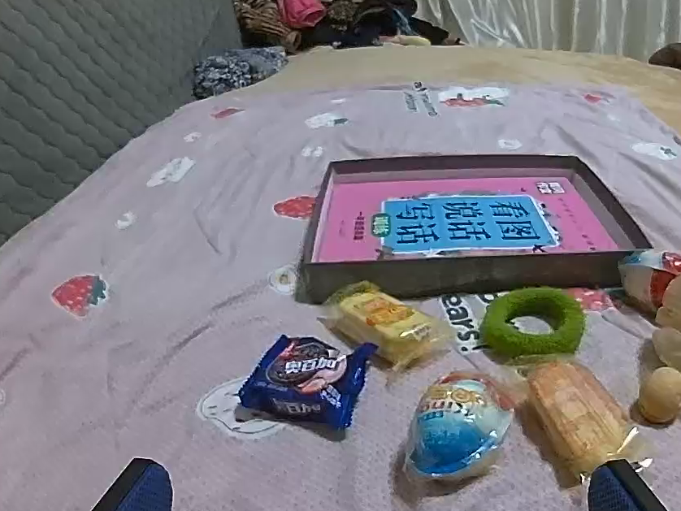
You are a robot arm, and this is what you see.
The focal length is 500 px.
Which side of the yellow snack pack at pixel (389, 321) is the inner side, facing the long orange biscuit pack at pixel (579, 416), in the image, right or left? right
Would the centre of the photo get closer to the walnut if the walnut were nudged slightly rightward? no
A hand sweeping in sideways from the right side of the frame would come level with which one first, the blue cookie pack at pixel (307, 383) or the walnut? the walnut
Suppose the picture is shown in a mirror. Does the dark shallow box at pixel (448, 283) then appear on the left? yes
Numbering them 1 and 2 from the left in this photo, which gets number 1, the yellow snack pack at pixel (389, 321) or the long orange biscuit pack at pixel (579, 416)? the yellow snack pack
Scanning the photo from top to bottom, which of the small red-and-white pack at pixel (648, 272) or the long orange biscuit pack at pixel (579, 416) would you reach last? the long orange biscuit pack
